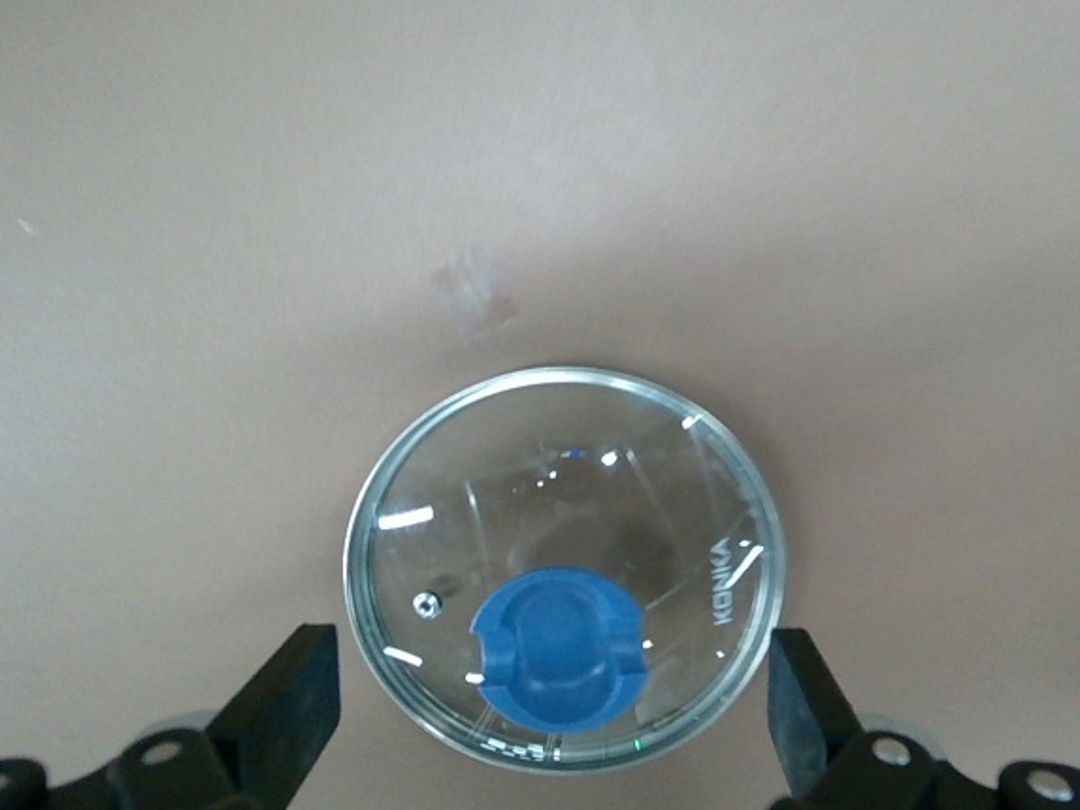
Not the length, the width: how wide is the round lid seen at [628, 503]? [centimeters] 17.5
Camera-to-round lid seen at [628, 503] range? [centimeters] 29.1
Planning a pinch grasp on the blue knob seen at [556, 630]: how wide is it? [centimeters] 5.3
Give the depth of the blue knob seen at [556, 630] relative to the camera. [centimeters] 24.5
